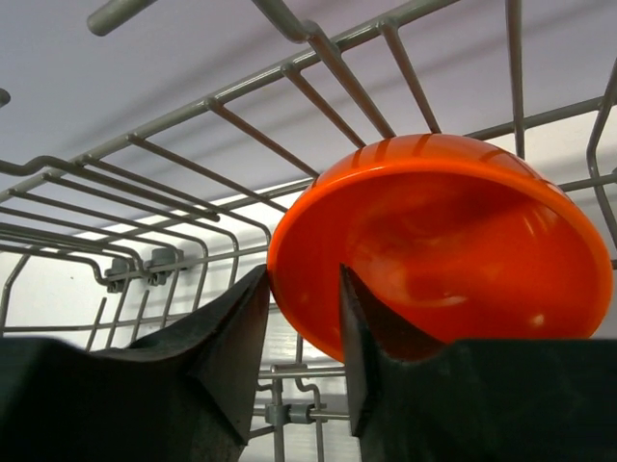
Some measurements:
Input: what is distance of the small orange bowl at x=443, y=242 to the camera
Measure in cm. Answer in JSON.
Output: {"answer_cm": 16.4}
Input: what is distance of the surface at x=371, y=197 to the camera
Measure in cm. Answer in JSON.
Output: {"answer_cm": 15.4}
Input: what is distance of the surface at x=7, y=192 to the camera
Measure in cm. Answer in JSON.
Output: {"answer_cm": 17.9}
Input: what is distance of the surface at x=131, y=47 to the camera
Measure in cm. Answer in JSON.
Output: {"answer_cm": 17.5}
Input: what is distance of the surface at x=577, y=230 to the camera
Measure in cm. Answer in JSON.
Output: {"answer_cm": 10.2}
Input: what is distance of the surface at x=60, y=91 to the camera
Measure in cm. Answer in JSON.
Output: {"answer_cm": 20.3}
